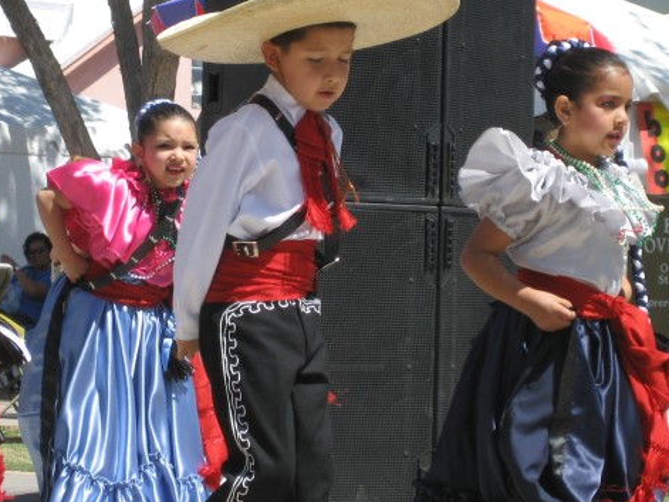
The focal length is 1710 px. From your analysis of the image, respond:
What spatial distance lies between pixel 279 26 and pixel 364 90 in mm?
2744

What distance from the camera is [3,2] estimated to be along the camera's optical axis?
14.2 m

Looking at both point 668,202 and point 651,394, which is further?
point 668,202

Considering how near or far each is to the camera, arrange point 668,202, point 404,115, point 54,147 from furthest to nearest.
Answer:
point 54,147, point 668,202, point 404,115

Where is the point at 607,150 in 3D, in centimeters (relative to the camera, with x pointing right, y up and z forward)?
(79, 29, 495)

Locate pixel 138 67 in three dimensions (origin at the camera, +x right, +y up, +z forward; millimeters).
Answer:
(-1593, 1489, 13781)

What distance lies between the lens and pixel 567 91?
16.3ft

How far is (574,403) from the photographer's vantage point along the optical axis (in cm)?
465

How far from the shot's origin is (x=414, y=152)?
754cm

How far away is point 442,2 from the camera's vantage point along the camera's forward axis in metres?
4.98

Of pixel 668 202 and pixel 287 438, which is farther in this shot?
pixel 668 202

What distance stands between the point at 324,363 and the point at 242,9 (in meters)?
0.98

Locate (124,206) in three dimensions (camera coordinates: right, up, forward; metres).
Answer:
(-0.77, 0.16, 6.26)

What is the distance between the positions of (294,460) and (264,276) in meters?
0.49

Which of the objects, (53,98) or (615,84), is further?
(53,98)

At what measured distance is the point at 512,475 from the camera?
15.0 feet

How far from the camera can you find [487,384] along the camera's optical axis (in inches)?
187

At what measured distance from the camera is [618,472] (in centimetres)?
466

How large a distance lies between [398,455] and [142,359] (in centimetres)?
167

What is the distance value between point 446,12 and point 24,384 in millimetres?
2402

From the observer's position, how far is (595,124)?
491 cm

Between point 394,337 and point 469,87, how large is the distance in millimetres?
1180

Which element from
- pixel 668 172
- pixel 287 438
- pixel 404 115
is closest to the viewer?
pixel 287 438
